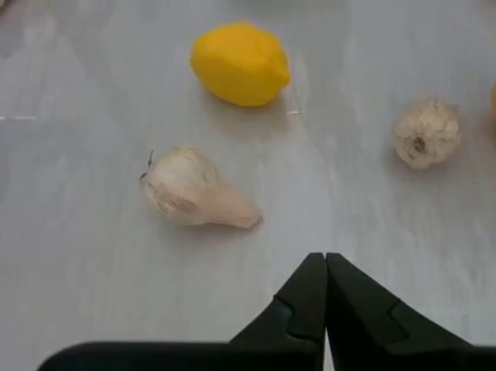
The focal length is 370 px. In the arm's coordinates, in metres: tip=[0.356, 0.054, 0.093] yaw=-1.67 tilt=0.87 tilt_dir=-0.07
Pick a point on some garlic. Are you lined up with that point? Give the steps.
Garlic: pixel (185, 189)
Where the gripper would land if it went straight down: (320, 325)
Offset right in the image ~ -0.068 m
Offset up in the image ~ 0.061 m
Image right, in the arm's axes = (cos(yaw), sin(yaw)) = (cos(-1.67), sin(-1.67)) = (-0.099, -0.995)
Image up, in the arm's axes = (-sin(yaw), cos(yaw)) = (0.995, -0.099)
Move = offset right * image right + offset up * image up = -0.068 * (-0.099, -0.995) + 0.061 * (0.995, -0.099) = (0.067, 0.062) m
Target = tip + move = (0.356, 0.054) + (0.067, 0.062) = (0.423, 0.116) m
Length of the move = sqrt(0.067**2 + 0.062**2) = 0.091 m
Lined up (within 0.02 m)? 0.091 >= 0.02, so no
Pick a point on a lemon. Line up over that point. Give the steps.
Lemon: pixel (240, 63)
Where the gripper would land if it went straight down: (320, 325)
Offset right in the image ~ -0.046 m
Offset up in the image ~ 0.147 m
Image right, in the arm's axes = (cos(yaw), sin(yaw)) = (cos(-1.67), sin(-1.67)) = (-0.099, -0.995)
Image up, in the arm's axes = (-sin(yaw), cos(yaw)) = (0.995, -0.099)
Move = offset right * image right + offset up * image up = -0.046 * (-0.099, -0.995) + 0.147 * (0.995, -0.099) = (0.151, 0.031) m
Target = tip + move = (0.356, 0.054) + (0.151, 0.031) = (0.507, 0.085) m
Length of the move = sqrt(0.151**2 + 0.031**2) = 0.154 m
Already lined up (within 0.02 m)? 0.154 >= 0.02, so no
